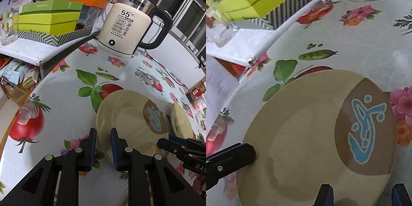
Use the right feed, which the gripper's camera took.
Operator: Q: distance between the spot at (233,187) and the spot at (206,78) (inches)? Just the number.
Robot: 35.9
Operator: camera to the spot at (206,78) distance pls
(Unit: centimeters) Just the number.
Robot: 96.1
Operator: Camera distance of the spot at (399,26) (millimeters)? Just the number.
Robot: 206
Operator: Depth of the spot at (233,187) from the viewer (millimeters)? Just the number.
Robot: 199
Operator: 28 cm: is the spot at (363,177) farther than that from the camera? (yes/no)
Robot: no
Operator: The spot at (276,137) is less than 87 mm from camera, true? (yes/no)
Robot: no
